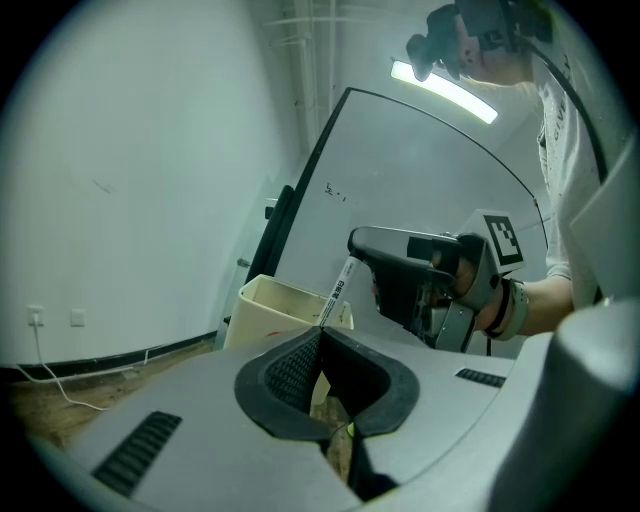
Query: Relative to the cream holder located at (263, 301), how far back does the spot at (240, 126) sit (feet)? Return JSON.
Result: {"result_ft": 3.1}
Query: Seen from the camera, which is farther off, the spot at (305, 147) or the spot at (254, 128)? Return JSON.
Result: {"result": "spot at (305, 147)"}
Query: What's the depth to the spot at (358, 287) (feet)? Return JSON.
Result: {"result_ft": 0.8}
